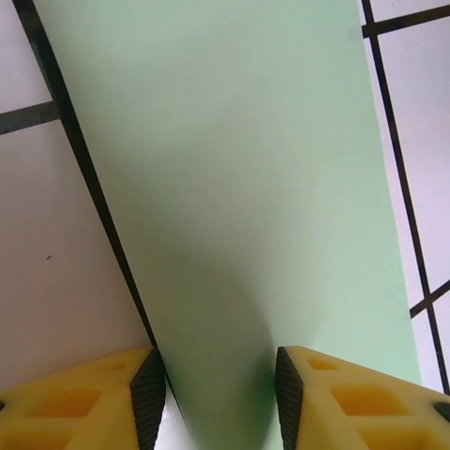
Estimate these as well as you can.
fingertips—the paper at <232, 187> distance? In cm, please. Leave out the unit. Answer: 4
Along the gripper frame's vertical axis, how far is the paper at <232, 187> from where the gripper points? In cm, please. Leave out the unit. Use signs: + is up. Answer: 4
